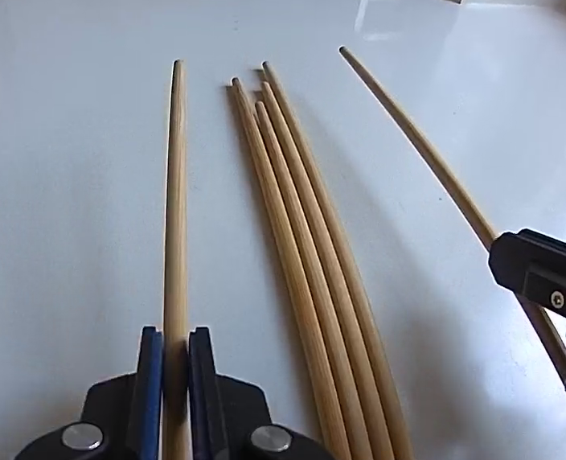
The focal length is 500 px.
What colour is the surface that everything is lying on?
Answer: The surface is a pale greyish white.
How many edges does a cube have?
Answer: Twelve edges
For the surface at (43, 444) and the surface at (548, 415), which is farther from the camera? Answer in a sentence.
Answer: It's the surface at (548, 415).
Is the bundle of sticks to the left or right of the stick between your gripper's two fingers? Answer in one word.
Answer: Right
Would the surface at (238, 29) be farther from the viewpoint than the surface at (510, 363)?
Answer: yes
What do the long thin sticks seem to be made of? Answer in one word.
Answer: Wood
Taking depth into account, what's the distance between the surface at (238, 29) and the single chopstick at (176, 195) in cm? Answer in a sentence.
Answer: They're about 16.8 cm apart.
